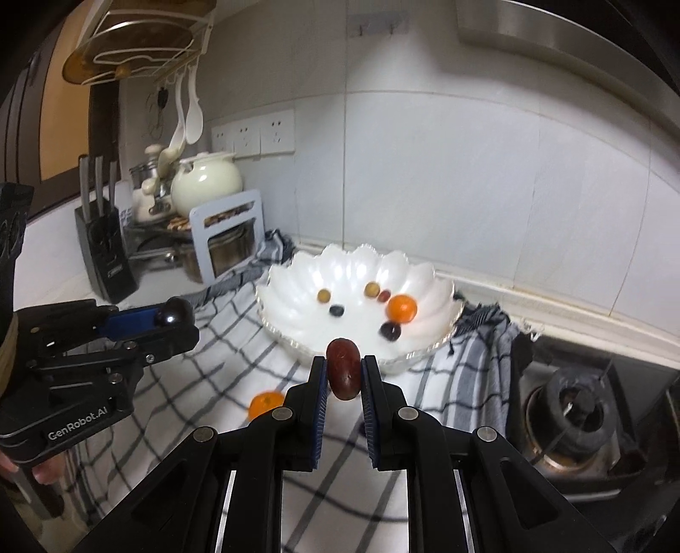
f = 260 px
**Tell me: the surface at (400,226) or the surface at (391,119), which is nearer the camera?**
The surface at (391,119), by the look of it.

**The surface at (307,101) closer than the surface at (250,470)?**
no

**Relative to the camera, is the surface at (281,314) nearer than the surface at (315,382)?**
no

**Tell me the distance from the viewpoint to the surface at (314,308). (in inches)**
Around 16.6 in.

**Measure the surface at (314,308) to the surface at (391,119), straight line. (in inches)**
Roughly 13.7 in in a straight line.

